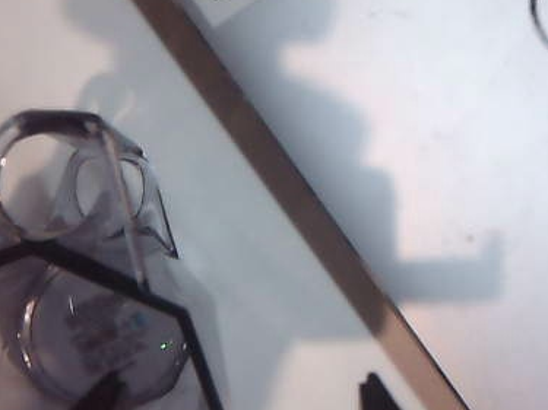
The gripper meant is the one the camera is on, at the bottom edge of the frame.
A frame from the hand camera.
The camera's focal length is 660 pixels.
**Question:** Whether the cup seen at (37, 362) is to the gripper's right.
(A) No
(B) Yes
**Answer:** A

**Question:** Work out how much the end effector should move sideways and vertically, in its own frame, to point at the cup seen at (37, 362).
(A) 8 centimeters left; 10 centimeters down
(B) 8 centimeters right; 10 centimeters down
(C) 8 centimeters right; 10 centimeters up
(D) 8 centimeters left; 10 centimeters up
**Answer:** A

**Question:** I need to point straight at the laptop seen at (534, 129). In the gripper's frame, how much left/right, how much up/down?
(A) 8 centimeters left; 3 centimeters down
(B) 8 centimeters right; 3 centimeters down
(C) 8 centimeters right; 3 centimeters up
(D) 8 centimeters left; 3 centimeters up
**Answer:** B

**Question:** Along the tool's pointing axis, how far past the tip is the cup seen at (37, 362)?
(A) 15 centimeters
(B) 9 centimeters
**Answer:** B

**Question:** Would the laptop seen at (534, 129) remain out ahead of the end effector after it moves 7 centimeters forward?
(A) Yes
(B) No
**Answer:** A

